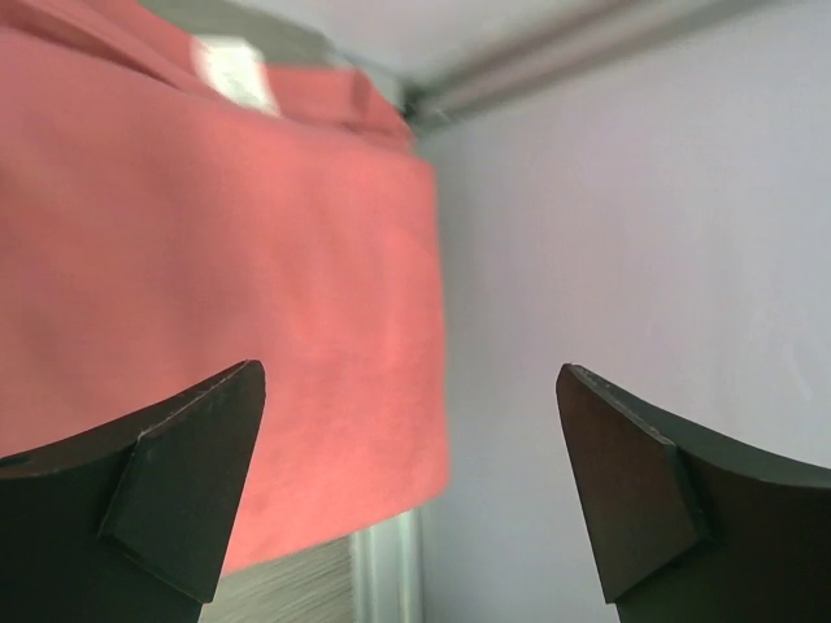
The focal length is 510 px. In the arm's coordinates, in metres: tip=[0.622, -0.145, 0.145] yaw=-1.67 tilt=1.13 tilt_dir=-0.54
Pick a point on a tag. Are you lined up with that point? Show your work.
Tag: at (229, 64)
Going straight down, the gripper lands at: (273, 365)
Offset right in the picture ≈ -0.017 m
Offset up in the picture ≈ 0.134 m
Picture right, in the arm's axes = (cos(yaw), sin(yaw)) = (cos(-1.67), sin(-1.67)) = (-0.099, -0.995)
Picture up, in the arm's axes = (-sin(yaw), cos(yaw)) = (0.995, -0.099)
Move = offset right * picture right + offset up * picture up = -0.017 * (-0.099, -0.995) + 0.134 * (0.995, -0.099) = (0.135, 0.004) m
New position = tip + move = (0.622, -0.145) + (0.135, 0.004) = (0.757, -0.141) m
Distance to move = sqrt(0.135^2 + 0.004^2) = 0.135 m
Lined up (within 0.02 m)? 0.135 >= 0.02, so no
